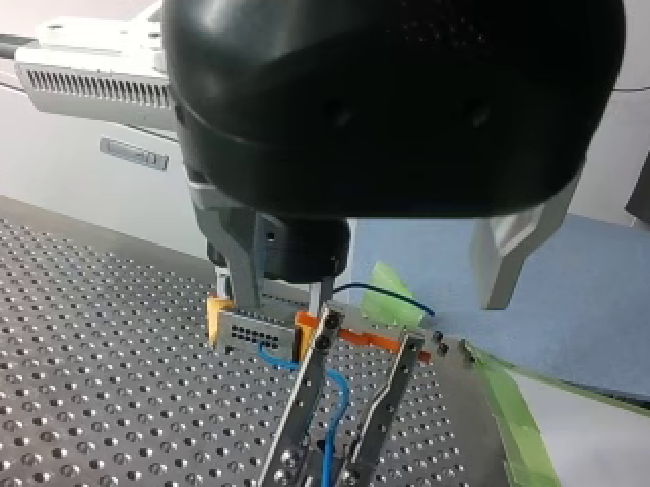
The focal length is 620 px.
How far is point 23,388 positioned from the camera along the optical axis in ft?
1.18

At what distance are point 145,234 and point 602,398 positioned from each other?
2.660ft

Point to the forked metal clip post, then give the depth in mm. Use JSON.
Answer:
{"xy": [299, 427], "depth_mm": 180}

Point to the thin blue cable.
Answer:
(344,400)

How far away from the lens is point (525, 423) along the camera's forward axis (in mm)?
531

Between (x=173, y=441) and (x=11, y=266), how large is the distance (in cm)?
23.8

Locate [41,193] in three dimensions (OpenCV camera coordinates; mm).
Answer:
(-506, -88, 1109)

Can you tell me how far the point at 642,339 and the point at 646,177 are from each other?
1.885 feet

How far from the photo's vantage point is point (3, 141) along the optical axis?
1.08 metres

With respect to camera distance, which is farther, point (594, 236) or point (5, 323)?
point (594, 236)

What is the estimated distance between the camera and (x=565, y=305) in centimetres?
82.4

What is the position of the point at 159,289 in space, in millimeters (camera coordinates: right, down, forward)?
(-148, 41, 551)

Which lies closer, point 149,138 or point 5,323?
point 5,323

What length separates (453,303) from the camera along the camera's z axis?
0.78 m

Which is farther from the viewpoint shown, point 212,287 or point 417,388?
point 212,287

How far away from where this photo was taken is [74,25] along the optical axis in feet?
0.77

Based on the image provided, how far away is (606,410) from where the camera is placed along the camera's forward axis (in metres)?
0.63

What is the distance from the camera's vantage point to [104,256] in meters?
0.58

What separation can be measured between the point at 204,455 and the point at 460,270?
57.2 centimetres
